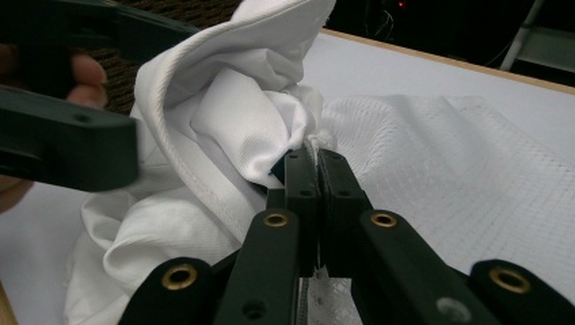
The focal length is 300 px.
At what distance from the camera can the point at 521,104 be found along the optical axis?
32.5 centimetres

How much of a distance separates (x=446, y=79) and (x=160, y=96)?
38.1 cm

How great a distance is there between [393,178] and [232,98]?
0.576 ft

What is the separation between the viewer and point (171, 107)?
113mm

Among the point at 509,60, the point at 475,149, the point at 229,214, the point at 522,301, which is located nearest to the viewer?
the point at 522,301

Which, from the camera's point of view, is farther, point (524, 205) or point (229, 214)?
point (524, 205)

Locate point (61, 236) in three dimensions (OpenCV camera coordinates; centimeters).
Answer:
(-16.8, 5.6, 21.9)

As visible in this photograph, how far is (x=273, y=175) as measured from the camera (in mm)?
108

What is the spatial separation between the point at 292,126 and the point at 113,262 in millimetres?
90

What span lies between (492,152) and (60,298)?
0.353 meters

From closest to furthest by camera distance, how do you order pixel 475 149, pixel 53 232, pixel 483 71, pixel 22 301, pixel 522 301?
1. pixel 522 301
2. pixel 22 301
3. pixel 53 232
4. pixel 475 149
5. pixel 483 71

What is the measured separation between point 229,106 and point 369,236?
0.071 meters

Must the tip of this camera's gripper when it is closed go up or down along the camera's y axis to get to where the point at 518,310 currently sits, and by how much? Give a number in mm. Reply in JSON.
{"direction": "down", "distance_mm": 18}

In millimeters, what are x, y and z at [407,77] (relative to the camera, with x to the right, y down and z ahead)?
(155, -109, 379)

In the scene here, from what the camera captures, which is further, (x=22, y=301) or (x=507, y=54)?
(x=507, y=54)

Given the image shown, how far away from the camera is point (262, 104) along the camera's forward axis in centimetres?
11.4

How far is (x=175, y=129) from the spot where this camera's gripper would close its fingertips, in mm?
55

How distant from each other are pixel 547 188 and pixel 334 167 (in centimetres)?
23.8

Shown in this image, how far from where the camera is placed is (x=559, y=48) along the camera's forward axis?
3.997ft

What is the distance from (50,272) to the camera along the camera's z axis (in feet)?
0.648

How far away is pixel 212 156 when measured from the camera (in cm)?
11.3

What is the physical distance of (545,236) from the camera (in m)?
0.206

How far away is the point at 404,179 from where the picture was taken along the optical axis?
0.243m

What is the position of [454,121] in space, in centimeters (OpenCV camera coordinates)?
(17.0, -4.2, 29.8)

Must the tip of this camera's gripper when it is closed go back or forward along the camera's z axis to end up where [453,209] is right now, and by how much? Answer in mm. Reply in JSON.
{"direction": "forward", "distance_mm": 112}

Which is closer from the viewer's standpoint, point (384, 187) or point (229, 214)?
point (229, 214)

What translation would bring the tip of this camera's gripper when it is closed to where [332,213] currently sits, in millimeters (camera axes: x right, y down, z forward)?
(3, 7, -34)
